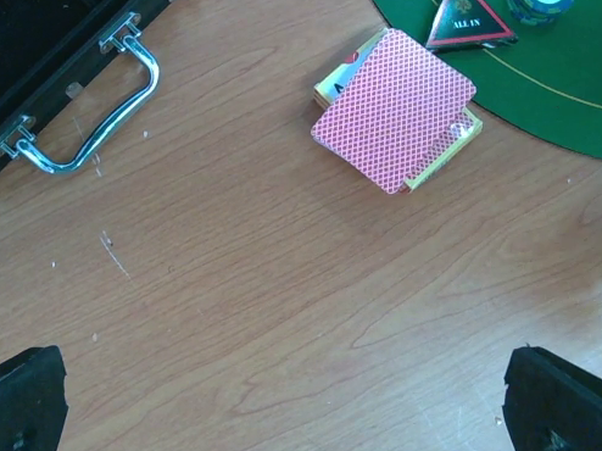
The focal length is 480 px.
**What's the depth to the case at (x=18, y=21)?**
0.309 metres

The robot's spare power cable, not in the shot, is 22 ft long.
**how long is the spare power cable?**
22 ft

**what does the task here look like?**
Handling or tidying poker gear

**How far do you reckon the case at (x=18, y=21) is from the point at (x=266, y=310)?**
0.257 metres

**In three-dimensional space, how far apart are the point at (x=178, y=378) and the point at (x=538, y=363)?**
0.253 metres

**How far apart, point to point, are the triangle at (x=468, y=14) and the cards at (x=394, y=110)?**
0.101 metres

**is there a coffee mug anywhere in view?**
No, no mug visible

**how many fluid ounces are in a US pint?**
A US pint is 16 US fluid ounces.

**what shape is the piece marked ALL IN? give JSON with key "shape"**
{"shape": "triangle"}

